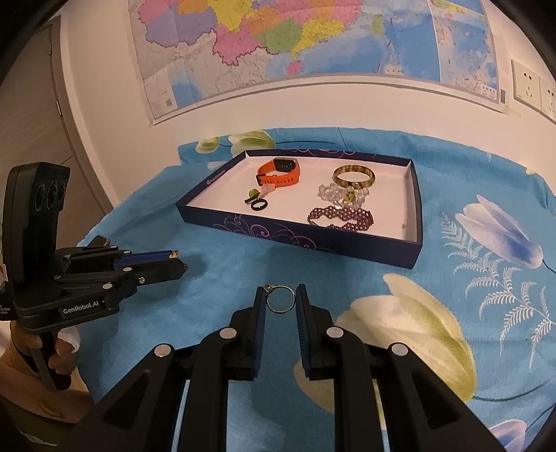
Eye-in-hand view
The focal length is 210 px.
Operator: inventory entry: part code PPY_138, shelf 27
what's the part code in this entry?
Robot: PPY_138
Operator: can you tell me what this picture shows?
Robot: a dark-edged tray with a few small ring-like items in it sits on a blue patterned table, with a colourful map on the wall behind, a black camera-like device at the left and black tripod-like legs in front.
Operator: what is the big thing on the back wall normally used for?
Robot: it's a map, normally used for seeing where places are.
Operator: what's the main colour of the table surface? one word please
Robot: blue
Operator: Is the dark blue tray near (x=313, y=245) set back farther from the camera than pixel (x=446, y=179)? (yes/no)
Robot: No
